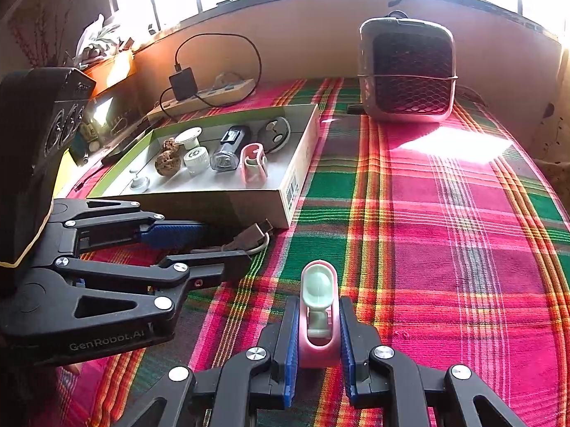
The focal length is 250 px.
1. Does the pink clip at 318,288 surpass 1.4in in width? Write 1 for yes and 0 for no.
0
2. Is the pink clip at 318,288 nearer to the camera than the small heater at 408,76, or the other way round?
pink clip
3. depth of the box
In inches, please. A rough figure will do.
6
